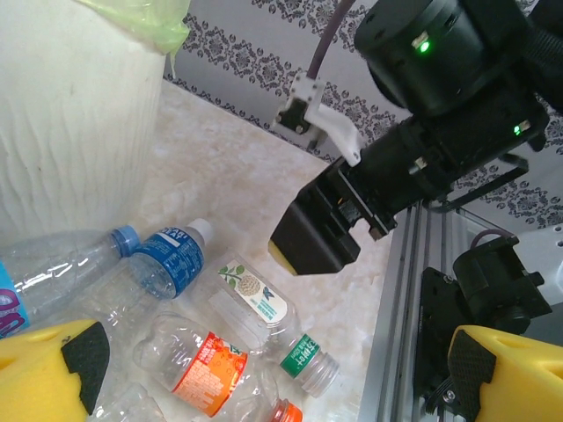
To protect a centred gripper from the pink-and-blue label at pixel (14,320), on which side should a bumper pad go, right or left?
left
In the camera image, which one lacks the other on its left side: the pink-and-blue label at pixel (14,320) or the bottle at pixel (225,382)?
the pink-and-blue label
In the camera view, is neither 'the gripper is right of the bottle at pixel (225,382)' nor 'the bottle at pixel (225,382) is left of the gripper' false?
yes
